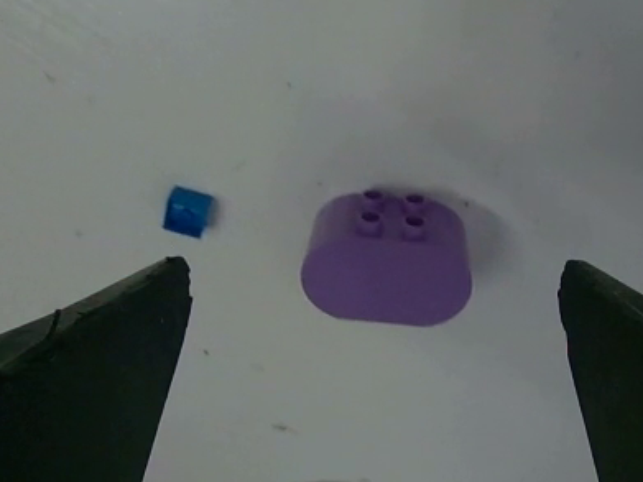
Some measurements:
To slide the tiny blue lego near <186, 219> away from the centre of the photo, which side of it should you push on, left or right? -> Right
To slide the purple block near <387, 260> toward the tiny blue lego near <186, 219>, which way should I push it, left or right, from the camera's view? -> Left
